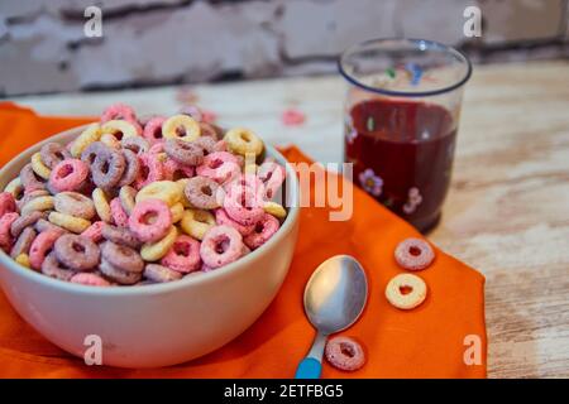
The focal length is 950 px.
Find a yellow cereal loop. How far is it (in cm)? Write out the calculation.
Pixel: (161, 192)
Opposite edges: (137, 193), (181, 192)
Apparent size = √((181 - 137)² + (193 - 192)²) = 44 px
Real size ≈ 1.6 cm
Depth = focal length · real size / apparent size = 950 · 1.6 / 44 = 34.5 cm
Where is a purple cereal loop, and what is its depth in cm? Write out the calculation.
Pixel: (77, 253)
Opposite edges: (55, 244), (97, 260)
Apparent size = √((97 - 55)² + (260 - 244)²) = 45 px
Real size ≈ 1.6 cm
Depth = focal length · real size / apparent size = 950 · 1.6 / 45 = 33.8 cm
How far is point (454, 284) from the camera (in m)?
0.384
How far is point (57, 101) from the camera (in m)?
0.569
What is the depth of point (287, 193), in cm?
37.4
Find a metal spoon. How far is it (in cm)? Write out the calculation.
Pixel: (331, 306)
Opposite edges: (305, 378), (349, 256)
Apparent size = √((349 - 305)² + (378 - 256)²) = 130 px
Real size ≈ 5.2 cm
Depth = focal length · real size / apparent size = 950 · 5.2 / 130 = 38.0 cm
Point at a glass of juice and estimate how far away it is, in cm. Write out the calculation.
Pixel: (402, 123)
Opposite edges: (400, 39), (415, 226)
Apparent size = √((415 - 400)² + (226 - 39)²) = 188 px
Real size ≈ 8.6 cm
Depth = focal length · real size / apparent size = 950 · 8.6 / 188 = 43.5 cm
